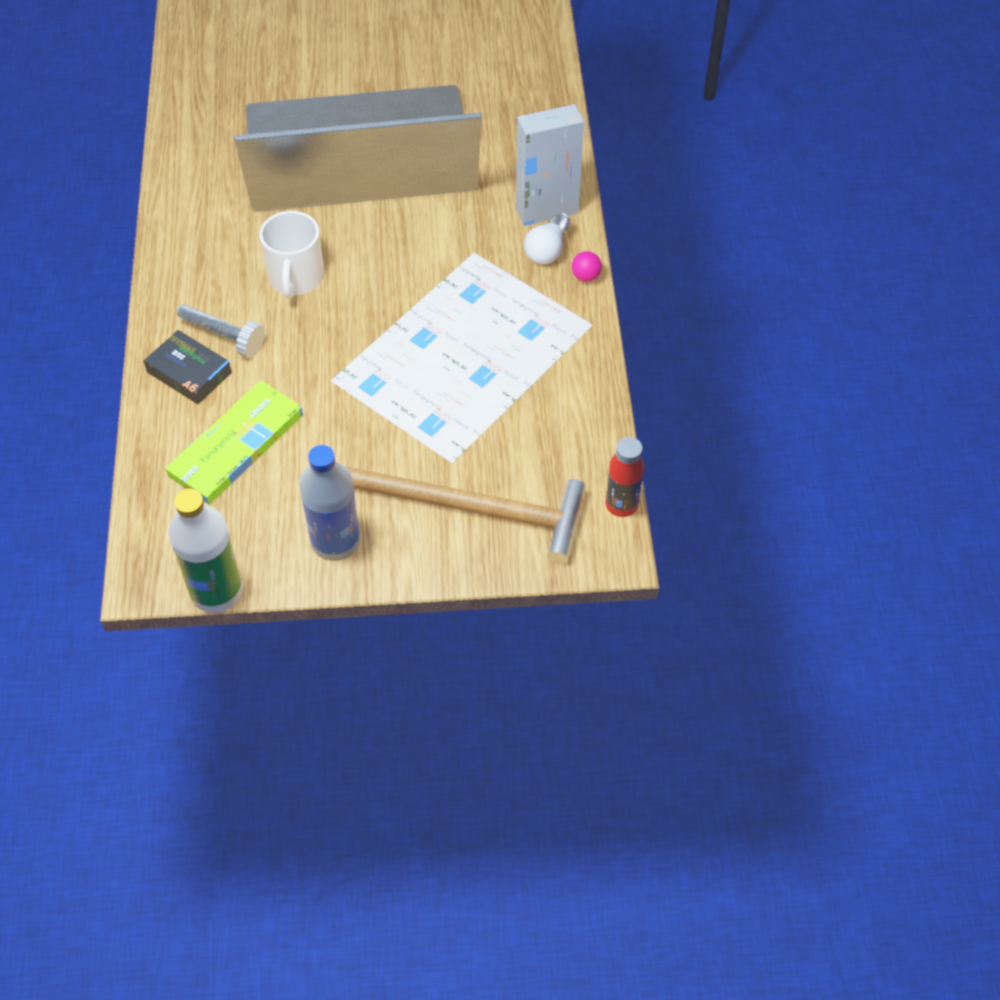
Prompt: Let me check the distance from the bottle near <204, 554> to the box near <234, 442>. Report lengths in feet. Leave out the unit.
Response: 0.9

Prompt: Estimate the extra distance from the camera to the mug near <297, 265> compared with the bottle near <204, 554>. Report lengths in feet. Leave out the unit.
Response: 1.1

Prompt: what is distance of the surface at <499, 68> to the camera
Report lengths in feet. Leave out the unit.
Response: 7.5

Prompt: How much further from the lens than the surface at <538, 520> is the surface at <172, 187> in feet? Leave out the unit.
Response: 1.1

